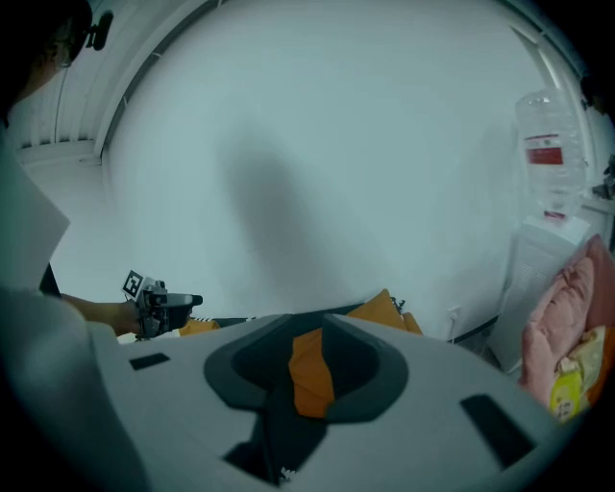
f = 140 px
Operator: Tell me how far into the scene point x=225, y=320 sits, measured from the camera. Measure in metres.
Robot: 0.774 metres
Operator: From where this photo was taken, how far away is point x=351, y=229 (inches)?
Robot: 18.9 inches
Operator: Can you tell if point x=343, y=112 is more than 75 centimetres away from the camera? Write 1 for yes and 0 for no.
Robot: 0
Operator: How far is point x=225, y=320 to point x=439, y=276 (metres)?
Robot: 1.153 metres
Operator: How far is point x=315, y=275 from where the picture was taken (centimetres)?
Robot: 56.6 centimetres
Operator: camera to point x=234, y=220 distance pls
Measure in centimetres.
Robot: 54.6 centimetres
